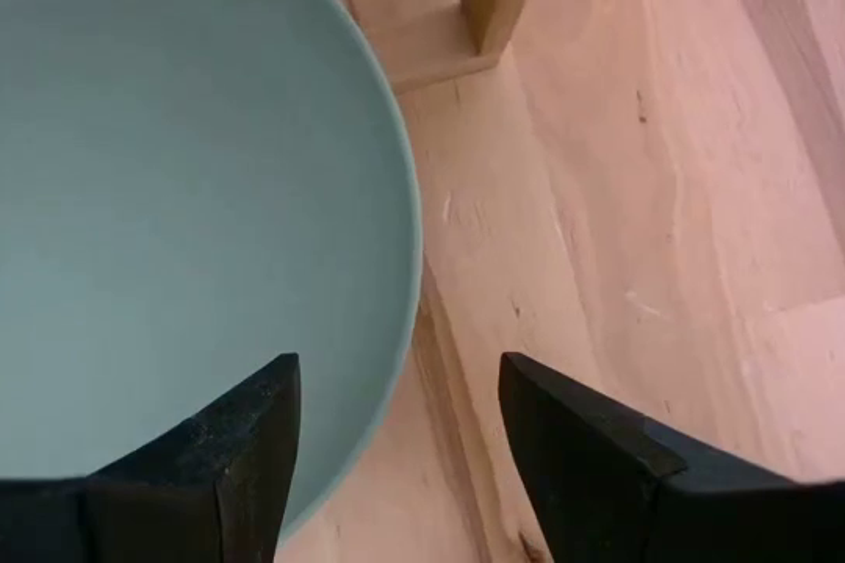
- If I want the jaws centered on the mint green plate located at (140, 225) vertically in the wrist view, how far up or down do I go? Use cm.
- Up by 1.5 centimeters
- How much approach distance remains between the fingertips and the mint green plate? Use cm.
- 6.4 centimeters
- Please report the left/right offset of the mint green plate from the gripper. Use cm.
- Left by 8.2 centimeters
